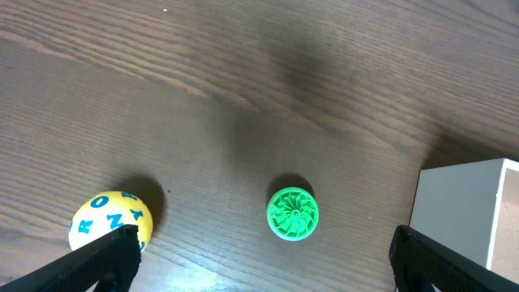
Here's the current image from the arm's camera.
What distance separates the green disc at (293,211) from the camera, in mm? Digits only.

257

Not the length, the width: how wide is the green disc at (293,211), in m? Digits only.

0.050

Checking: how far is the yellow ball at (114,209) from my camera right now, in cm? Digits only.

21.9

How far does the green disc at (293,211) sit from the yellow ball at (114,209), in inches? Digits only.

6.3

